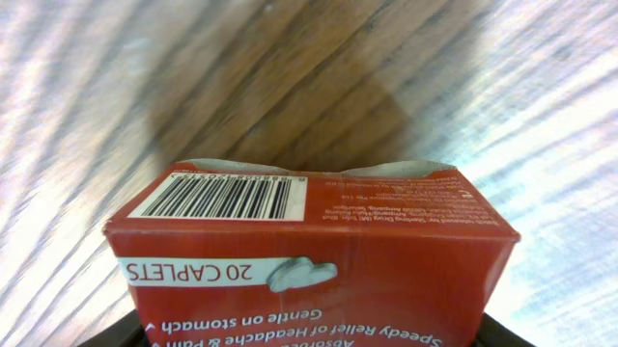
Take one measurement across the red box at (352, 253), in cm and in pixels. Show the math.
Actual size: about 6.5 cm
Edges: (115, 253), (509, 253)
Size in the image = 509 - 115 = 394 px
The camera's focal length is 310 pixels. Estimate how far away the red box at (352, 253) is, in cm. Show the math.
Distance from the camera = focal length * actual size / size in the image = 310 * 6.5 / 394 = 5.1 cm
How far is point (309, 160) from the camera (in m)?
0.093
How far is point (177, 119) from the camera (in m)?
0.088
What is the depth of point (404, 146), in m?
0.091
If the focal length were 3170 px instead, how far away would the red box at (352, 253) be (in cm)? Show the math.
Distance from the camera = focal length * actual size / size in the image = 3170 * 6.5 / 394 = 52.3 cm
